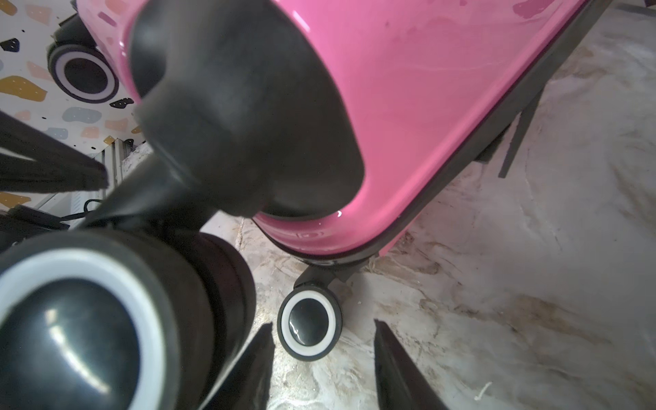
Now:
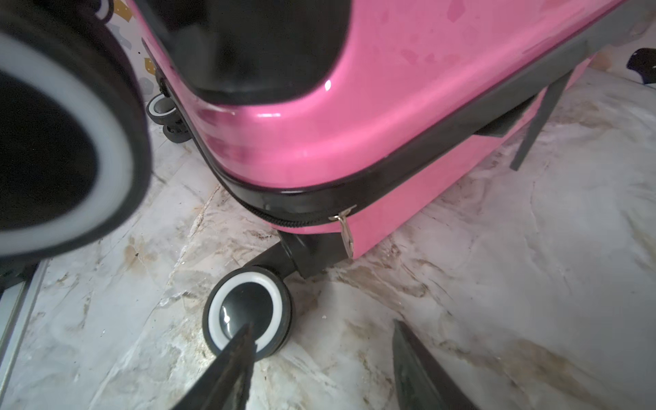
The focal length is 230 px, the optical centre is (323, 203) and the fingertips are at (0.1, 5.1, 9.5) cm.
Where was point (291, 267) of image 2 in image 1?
[331, 276]
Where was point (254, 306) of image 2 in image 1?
[313, 317]
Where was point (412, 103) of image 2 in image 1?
[420, 171]
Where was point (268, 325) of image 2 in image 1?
[327, 329]
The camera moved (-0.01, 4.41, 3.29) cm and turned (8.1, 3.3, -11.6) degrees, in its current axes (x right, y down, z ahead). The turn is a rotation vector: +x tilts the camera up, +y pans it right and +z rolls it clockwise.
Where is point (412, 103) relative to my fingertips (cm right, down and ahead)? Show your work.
Same point in image 1: (420, 171)
Lens distortion: small
Corrected for the turn = (420, 171) rotated by (-8.1, -3.3, 11.6) degrees = (406, 222)
Disparity in y = 222 − 103 = 119 px
Pixels from centre = 222 − 203 = 19 px
Depth = (focal length × move down − pixels from centre × move ahead) / disparity = (230 × 4.41 − 19 × 3.29) / 119 = (1014.3 − 62.51) / 119 = 951.79 / 119 = 8.0 cm
Right of the camera ≈ 3.1 cm
Down from the camera ≈ -3.2 cm
From the fingertips = (right, down, depth) − fingertips = (3.1, -3.2, 8.0) − (0.1, 5.1, 9.5) = (3.0, -8.3, -1.5) cm
Would the fingertips close on that exact spot? no
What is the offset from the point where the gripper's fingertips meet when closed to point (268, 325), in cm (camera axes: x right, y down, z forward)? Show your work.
Same point in image 1: (327, 329)
Lens distortion: small, but non-square pixels can throw off triangulation
Estimated depth ≈ 13.7 cm
Right of the camera ≈ -3.3 cm
Down from the camera ≈ 6.8 cm
From the fingertips = (right, down, depth) − fingertips = (-3.3, 6.8, 13.7) − (0.1, 5.1, 9.5) = (-3.4, 1.7, 4.2) cm
Would the fingertips close on that exact spot? no
